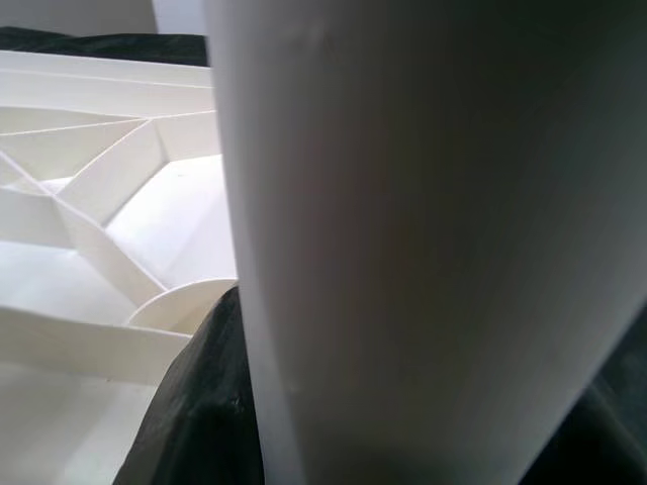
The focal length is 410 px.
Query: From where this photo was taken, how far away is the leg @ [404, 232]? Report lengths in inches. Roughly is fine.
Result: About 2 in.
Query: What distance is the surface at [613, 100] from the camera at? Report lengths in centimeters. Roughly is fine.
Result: About 4 cm.
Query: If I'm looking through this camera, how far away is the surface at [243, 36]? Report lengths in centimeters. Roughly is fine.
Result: About 5 cm.
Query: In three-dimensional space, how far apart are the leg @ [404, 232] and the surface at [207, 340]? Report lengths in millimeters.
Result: About 37 mm.
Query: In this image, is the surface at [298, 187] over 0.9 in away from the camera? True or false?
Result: True.
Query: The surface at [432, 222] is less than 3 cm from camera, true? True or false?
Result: False.
